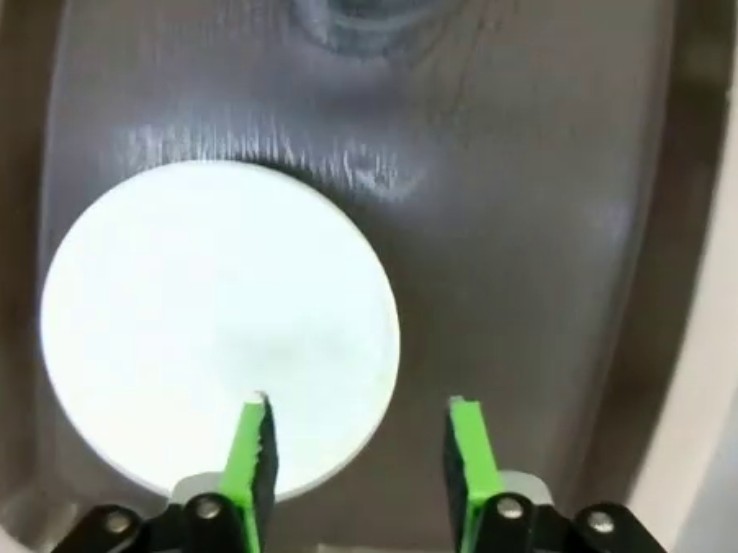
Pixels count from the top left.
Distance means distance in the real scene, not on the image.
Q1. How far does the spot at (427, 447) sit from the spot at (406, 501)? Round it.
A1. Approximately 3 centimeters

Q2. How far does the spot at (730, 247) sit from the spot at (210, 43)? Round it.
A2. Approximately 25 centimeters

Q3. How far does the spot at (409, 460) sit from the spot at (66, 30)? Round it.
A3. Approximately 23 centimeters

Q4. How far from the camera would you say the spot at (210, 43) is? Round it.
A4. Approximately 20 centimeters

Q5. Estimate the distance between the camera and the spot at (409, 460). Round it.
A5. Approximately 25 centimeters

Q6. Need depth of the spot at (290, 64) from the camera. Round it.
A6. Approximately 21 centimeters

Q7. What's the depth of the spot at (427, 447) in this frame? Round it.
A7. Approximately 25 centimeters

